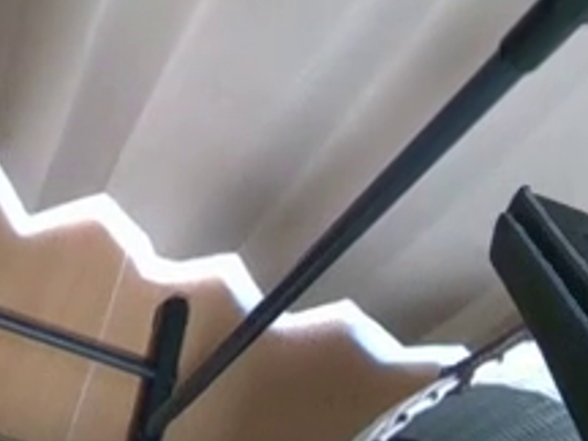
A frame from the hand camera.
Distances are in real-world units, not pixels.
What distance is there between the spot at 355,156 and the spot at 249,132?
14cm
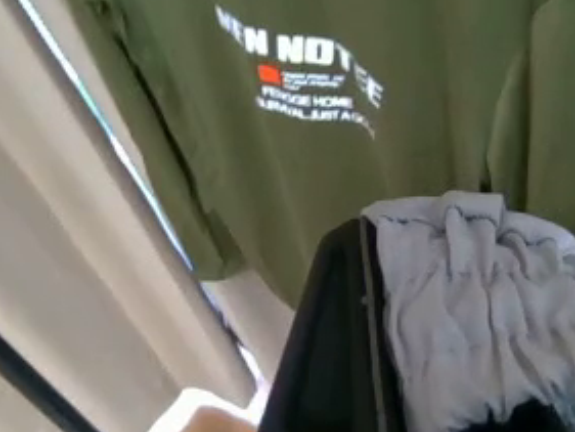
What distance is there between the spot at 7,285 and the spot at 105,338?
19cm
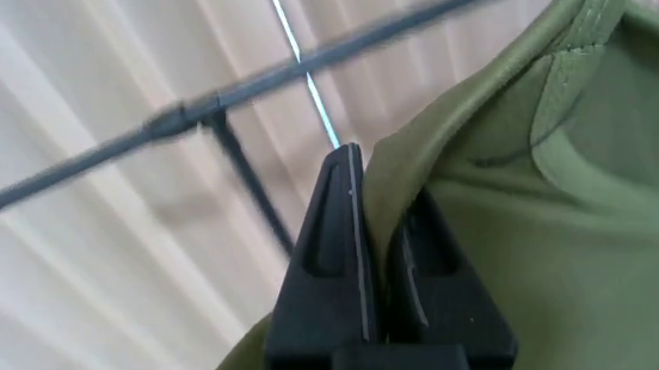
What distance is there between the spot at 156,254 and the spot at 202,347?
34cm
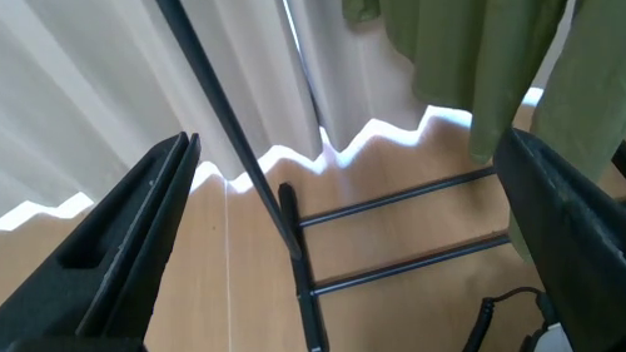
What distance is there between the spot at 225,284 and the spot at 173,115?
40cm
